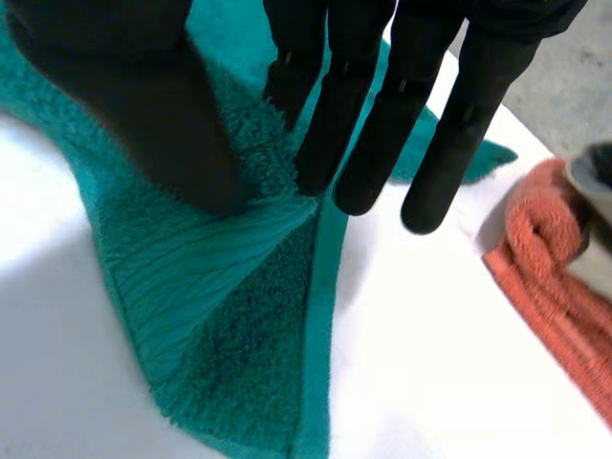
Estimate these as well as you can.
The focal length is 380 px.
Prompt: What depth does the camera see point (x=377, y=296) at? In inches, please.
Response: I'd say 7.5 in.

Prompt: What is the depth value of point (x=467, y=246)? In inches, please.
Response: Roughly 10.4 in.

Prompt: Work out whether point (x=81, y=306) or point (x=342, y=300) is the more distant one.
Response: Looks like point (x=342, y=300).

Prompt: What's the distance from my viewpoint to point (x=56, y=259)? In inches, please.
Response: Its depth is about 4.8 in.

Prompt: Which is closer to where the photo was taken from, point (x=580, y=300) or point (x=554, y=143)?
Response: Point (x=580, y=300) sits closer.

